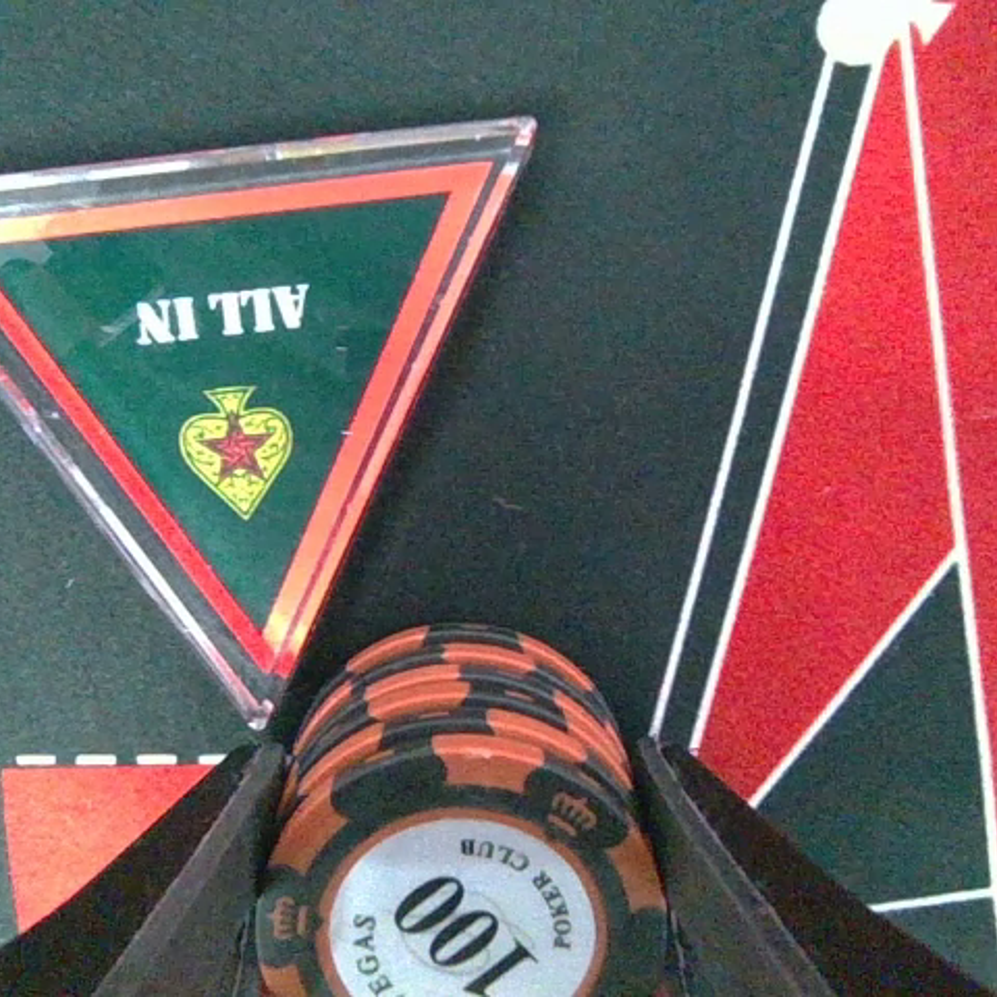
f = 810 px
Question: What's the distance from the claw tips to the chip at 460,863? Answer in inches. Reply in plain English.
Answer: I'd put it at 0.7 in.

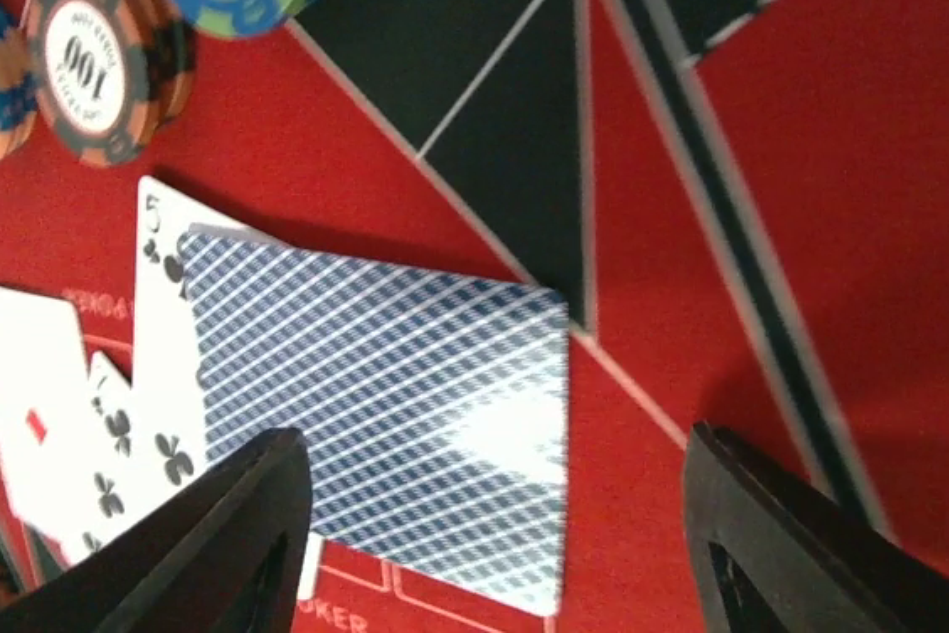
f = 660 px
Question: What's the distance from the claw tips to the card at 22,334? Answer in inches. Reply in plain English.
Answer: I'd put it at 6.6 in.

